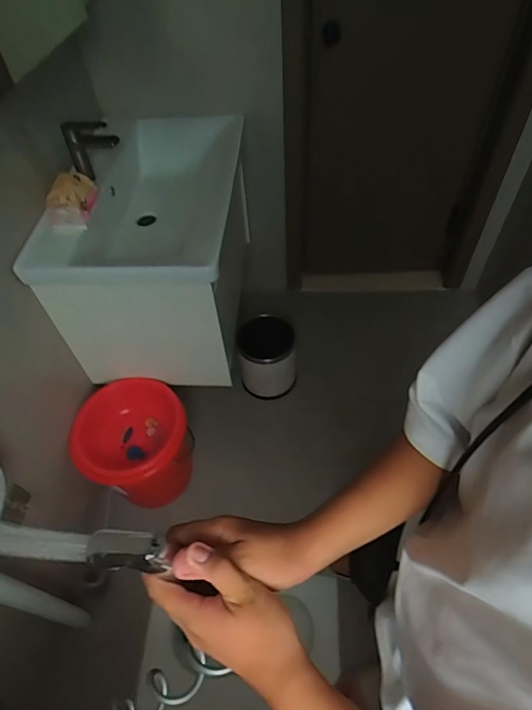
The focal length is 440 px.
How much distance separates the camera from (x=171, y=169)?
1578 mm

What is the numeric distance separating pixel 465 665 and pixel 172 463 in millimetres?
1126

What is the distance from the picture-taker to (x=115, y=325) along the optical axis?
1234 millimetres

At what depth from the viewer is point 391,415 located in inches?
71.29

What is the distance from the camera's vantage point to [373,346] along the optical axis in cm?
181.1

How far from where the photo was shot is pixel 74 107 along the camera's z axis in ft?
4.997

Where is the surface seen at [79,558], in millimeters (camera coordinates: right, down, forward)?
(-157, 171, 368)

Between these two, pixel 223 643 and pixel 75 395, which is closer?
pixel 223 643

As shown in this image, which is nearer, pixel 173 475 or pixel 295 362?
pixel 173 475

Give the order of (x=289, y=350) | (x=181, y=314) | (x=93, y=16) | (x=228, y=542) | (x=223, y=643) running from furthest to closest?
1. (x=289, y=350)
2. (x=93, y=16)
3. (x=181, y=314)
4. (x=228, y=542)
5. (x=223, y=643)

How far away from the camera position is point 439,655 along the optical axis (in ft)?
1.134

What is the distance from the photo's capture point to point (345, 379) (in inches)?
70.56

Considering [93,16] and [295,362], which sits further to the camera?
[295,362]

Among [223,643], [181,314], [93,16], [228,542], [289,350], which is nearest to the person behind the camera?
[223,643]

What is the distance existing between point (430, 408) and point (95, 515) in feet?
4.324

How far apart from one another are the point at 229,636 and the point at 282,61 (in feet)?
5.056

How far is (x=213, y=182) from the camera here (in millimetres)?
1575

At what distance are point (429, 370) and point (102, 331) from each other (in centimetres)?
107.1

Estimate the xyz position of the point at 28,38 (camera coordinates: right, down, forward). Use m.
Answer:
(-0.736, -0.978, 1.352)

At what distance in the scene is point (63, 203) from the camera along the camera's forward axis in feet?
3.594

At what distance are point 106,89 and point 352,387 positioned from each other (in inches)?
56.10

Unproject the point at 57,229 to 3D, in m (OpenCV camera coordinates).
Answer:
(-0.534, -0.321, 1.120)

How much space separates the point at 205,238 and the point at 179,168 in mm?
299
